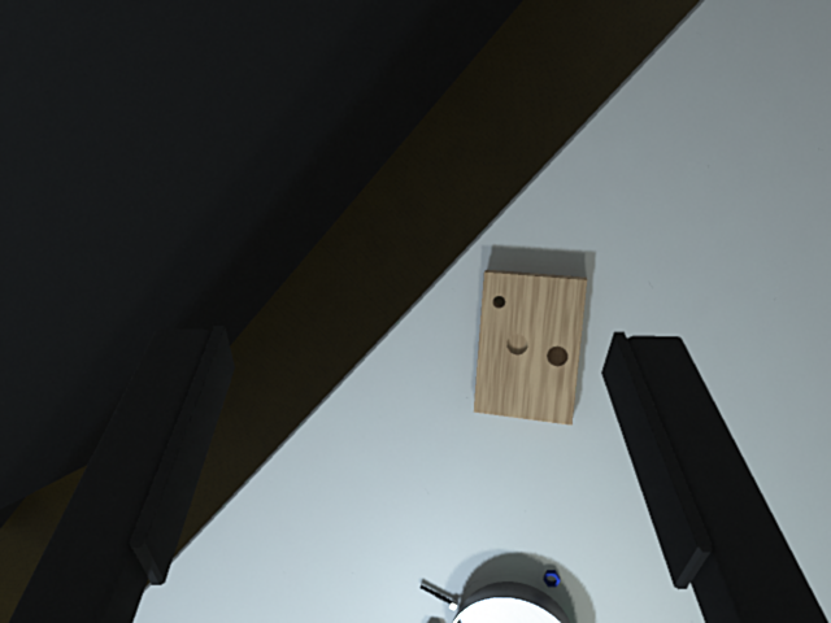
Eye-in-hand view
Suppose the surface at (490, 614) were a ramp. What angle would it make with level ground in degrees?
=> 0
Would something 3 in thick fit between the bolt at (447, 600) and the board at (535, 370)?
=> Yes.
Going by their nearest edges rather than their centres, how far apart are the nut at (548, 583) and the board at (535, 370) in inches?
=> 4
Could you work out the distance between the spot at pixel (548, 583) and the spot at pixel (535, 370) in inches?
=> 6
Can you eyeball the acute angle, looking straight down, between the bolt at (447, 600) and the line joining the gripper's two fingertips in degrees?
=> 21
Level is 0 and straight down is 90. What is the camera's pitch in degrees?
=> 73
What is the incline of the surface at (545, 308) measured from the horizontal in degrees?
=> 0
